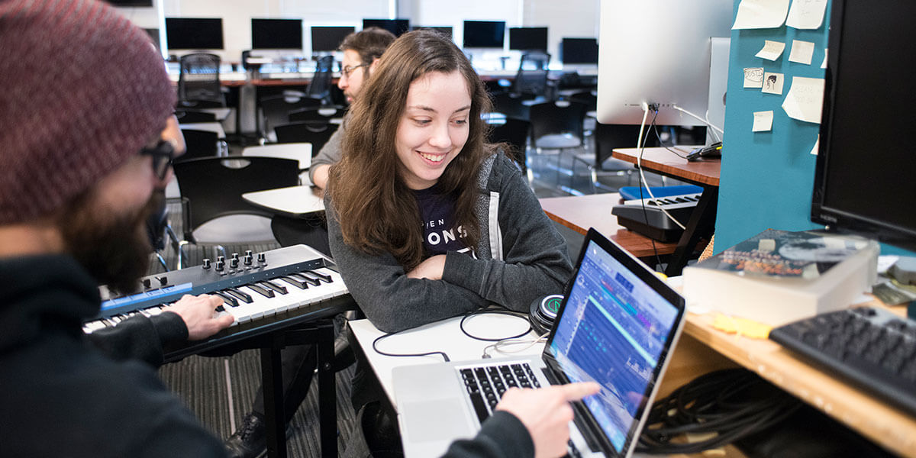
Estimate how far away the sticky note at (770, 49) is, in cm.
146.2
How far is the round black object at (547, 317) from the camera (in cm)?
137.0
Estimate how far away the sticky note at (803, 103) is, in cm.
139.1
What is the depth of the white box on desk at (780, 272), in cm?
83.2
